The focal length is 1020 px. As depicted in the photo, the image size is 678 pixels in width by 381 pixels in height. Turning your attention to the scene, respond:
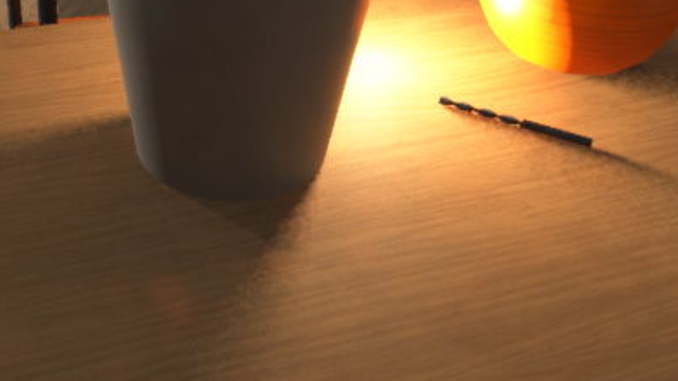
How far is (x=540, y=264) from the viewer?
1.010 feet

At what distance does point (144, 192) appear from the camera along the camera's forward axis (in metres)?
0.318

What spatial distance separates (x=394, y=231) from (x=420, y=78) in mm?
100

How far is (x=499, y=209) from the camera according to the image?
1.079 ft

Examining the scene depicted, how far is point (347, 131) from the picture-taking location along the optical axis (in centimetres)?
35.9

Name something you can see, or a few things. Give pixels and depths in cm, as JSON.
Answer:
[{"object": "cup", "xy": [237, 11], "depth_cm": 26.9}]

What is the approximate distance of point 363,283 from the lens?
29.3cm

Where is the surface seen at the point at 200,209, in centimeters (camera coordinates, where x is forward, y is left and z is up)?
(31.4, 4.3, -0.6)

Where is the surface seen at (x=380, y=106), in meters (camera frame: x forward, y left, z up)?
(0.375, -0.015, 0.031)

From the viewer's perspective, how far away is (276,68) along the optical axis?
0.936 ft

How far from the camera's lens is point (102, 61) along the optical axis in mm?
384

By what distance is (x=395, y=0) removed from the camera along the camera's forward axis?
0.453 m
